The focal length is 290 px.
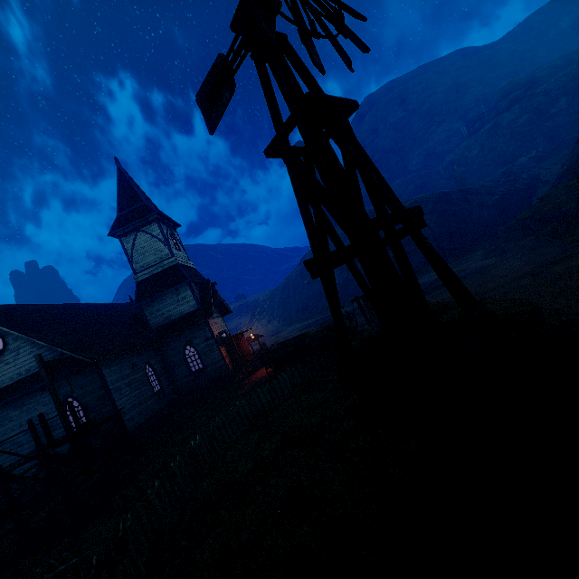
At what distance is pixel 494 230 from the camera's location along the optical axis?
112ft

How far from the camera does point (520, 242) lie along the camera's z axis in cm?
2275

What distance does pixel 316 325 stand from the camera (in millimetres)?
33250

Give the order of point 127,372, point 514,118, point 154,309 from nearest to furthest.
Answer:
point 127,372
point 154,309
point 514,118

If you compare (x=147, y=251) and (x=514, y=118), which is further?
(x=514, y=118)

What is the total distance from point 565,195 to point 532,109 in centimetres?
4542

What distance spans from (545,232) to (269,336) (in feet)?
120

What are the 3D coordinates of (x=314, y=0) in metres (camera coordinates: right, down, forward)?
(0.30, -3.54, 3.54)

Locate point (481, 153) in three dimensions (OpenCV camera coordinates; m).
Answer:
(39.78, -28.17, 59.91)

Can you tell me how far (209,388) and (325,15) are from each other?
20572 mm

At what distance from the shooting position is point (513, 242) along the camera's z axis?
941 inches

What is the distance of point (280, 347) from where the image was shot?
15203 mm

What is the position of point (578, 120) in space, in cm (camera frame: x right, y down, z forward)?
(4524, -2641, 4531)

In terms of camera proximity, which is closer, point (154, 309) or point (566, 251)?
point (566, 251)

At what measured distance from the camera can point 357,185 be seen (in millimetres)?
3957

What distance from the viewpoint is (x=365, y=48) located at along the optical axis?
376cm

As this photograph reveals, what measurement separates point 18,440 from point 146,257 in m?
12.4

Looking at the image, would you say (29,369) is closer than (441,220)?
Yes

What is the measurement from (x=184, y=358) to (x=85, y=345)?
6.50 meters

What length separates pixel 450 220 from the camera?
124ft

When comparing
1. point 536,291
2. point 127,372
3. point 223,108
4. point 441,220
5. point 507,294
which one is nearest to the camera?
point 223,108

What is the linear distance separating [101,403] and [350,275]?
3772 cm

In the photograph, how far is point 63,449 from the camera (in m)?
14.4
